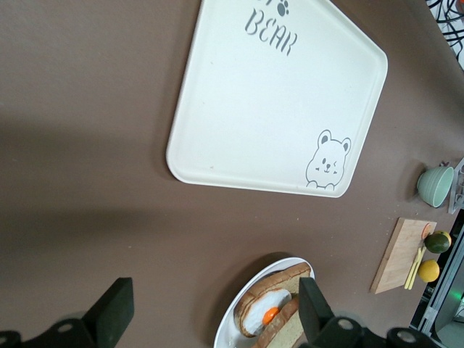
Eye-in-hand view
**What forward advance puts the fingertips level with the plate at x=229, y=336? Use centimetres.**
Still 26.2 centimetres.

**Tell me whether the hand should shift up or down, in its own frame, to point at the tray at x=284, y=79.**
In the end effector's frame, the vertical direction toward the tray at x=284, y=79 is up.

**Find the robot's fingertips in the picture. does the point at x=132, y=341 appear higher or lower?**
In the picture, the point at x=132, y=341 appears lower than the robot's fingertips.

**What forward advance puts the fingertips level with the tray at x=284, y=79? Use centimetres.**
Still 22.0 centimetres.

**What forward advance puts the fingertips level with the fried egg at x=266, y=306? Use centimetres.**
Still 25.8 centimetres.

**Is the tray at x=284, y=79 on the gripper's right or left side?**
Right, judging by the image.

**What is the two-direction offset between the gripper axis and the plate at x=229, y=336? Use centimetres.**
In the gripper's frame, pointing the fingers straight at the plate at x=229, y=336 calls for a shift of 0.2 centimetres to the right and 21.5 centimetres down.

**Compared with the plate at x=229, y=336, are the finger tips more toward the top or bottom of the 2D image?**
The finger tips are closer to the top edge than the plate at x=229, y=336.

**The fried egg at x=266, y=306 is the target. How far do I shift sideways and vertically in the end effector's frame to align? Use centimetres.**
It's 6.0 centimetres to the right and 16.2 centimetres down.

